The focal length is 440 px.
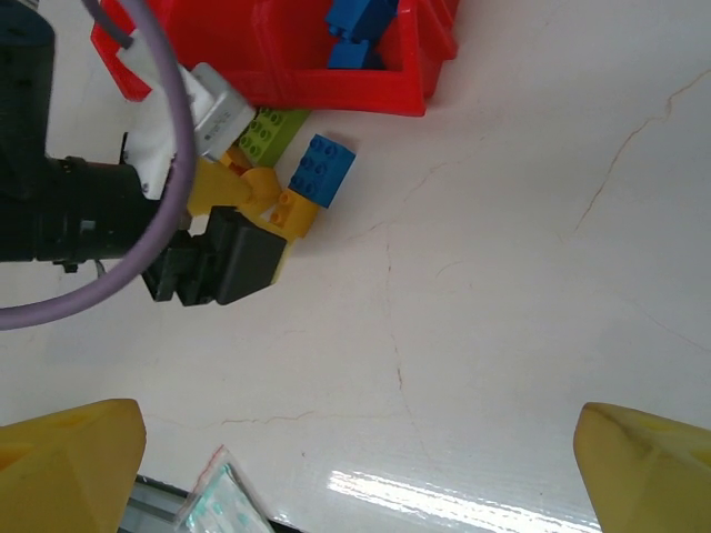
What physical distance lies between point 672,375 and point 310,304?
23.5 centimetres

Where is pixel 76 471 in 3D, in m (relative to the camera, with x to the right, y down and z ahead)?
(-0.047, 0.035, 0.074)

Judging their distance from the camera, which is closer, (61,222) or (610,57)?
(61,222)

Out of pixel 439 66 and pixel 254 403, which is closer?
pixel 439 66

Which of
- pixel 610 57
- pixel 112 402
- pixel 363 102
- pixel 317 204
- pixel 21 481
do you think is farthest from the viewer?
pixel 317 204

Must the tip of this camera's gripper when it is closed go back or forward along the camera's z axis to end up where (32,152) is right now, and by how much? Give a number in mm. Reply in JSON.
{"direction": "forward", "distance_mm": 99}

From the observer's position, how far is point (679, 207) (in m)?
0.232

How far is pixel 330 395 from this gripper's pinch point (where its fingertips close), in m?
0.239

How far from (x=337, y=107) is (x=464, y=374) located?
211 mm

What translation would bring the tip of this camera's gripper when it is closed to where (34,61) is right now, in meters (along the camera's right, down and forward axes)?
(-0.126, -0.114, 0.075)

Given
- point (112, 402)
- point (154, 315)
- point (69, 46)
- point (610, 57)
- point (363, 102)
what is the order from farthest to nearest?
point (69, 46) → point (154, 315) → point (363, 102) → point (610, 57) → point (112, 402)

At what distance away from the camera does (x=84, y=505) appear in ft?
0.251

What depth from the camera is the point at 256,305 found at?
374 mm

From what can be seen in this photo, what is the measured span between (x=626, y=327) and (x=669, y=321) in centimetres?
2.0

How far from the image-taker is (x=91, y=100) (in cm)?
57.8

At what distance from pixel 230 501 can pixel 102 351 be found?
9.48 inches

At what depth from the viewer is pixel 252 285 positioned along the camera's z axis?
0.885 feet

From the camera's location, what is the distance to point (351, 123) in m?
0.351

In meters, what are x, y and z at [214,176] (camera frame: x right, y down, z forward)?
(-0.104, -0.068, 0.326)

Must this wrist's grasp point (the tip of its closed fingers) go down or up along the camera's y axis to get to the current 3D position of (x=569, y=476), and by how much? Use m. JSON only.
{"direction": "down", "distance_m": 0.083}

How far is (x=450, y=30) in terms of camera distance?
0.969 feet

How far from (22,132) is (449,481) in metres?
0.291

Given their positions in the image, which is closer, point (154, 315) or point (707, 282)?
point (707, 282)

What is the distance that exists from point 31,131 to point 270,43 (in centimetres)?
18.1

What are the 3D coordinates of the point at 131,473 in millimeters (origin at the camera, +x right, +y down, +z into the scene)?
(-47, 44, 92)

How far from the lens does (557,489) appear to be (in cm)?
24.1

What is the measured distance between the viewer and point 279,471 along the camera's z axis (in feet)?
1.108
